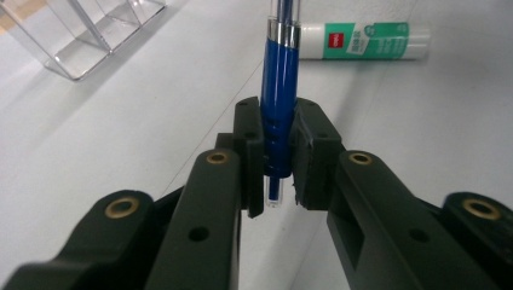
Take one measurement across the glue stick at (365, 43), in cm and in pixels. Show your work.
Real size ≈ 2.4 cm
Endpoints: (365, 23), (365, 58)
Size in pixels = 58 - 23 = 35 px
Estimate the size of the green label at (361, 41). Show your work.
Real size ≈ 5.6 cm
Endpoints: (324, 41), (407, 41)
Size in pixels = 407 - 324 = 83 px
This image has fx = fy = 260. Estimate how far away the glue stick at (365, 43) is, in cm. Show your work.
Depth = focal length · real size / size in pixels = 260 · 2.4 / 35 = 17.8 cm
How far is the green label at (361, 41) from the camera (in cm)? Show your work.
Depth = focal length · real size / size in pixels = 260 · 5.6 / 83 = 17.5 cm
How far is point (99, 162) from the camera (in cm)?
18.3
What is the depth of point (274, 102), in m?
0.104
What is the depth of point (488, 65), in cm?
18.4
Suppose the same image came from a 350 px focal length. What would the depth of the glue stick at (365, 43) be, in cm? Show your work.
Depth = focal length · real size / size in pixels = 350 · 2.4 / 35 = 24.0 cm
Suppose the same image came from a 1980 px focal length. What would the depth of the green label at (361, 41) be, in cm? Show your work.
Depth = focal length · real size / size in pixels = 1980 · 5.6 / 83 = 133.6 cm
